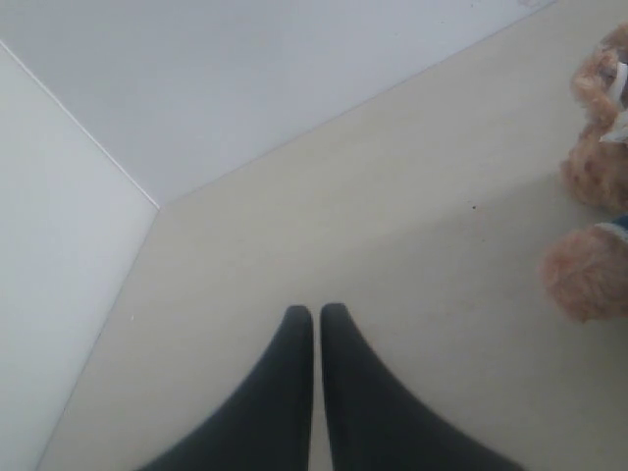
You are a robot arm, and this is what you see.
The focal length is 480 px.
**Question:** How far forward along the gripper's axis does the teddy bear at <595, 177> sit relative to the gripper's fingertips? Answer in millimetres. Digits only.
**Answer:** 182

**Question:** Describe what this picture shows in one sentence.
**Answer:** Two dark gripper fingers point over a plain, pale beige surface bordered by light walls, with a fuzzy brown stuffed toy partly in view at the right edge.

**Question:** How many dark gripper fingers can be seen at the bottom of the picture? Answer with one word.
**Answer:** Two

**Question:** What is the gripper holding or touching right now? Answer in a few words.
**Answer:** Nothing; it's empty.

